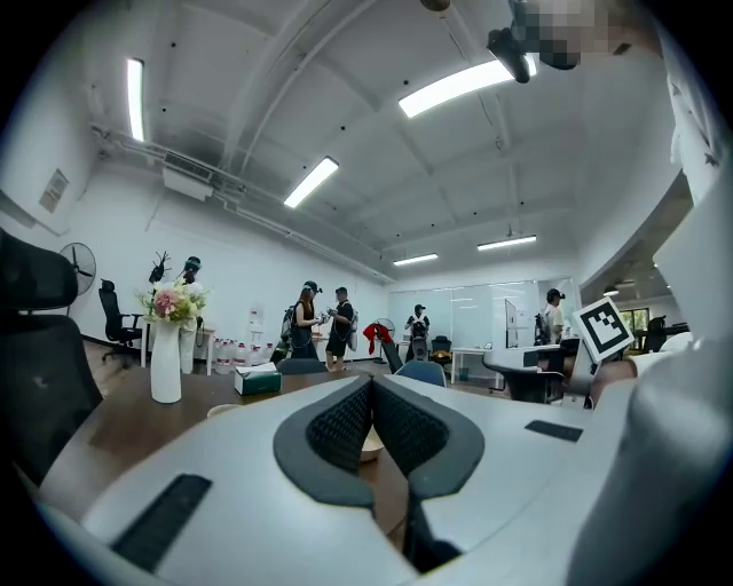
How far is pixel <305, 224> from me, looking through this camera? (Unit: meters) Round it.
3.73
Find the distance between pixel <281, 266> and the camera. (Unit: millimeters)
3391
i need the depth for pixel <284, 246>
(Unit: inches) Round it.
137
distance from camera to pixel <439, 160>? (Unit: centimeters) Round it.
236
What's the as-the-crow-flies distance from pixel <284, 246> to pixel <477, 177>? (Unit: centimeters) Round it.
406
